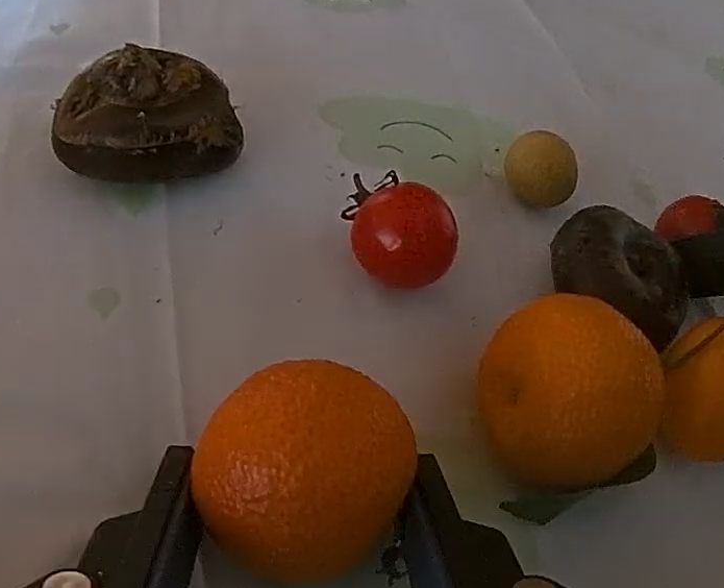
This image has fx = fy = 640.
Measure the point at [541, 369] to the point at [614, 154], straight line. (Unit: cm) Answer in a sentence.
They're about 13.5 cm apart.

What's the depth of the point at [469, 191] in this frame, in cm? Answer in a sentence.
It's about 19.1 cm away.

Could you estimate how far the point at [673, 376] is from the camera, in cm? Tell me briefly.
14.4 cm from the camera.

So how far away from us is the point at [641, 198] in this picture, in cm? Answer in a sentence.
The depth is 21.4 cm.

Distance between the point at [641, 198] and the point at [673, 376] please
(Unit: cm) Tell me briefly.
Roughly 9.1 cm.

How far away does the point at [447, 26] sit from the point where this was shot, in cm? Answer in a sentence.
Its depth is about 24.7 cm.

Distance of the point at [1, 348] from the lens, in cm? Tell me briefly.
About 12.5 cm.

